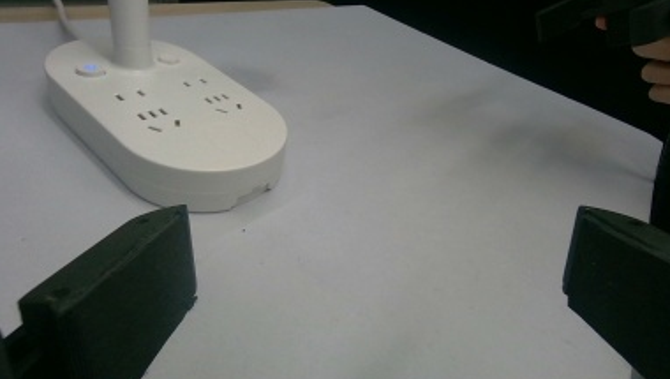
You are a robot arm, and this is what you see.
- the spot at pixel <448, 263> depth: 22.3 cm.
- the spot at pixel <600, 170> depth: 37.5 cm.
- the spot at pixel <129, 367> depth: 6.8 cm.
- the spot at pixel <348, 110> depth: 34.9 cm.
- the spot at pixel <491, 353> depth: 18.1 cm.
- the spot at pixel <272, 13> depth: 52.5 cm.
